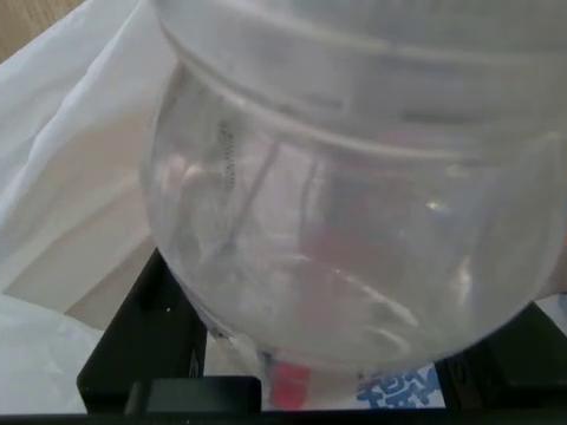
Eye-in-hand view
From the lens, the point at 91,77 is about 122 millimetres away.
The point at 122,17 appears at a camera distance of 127 millimetres.
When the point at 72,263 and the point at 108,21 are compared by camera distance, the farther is the point at 72,263.
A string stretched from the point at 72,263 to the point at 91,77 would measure 126 millimetres.
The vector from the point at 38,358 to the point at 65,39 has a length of 99 millimetres.
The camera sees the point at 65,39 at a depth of 122 millimetres.
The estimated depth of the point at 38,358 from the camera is 103 millimetres.
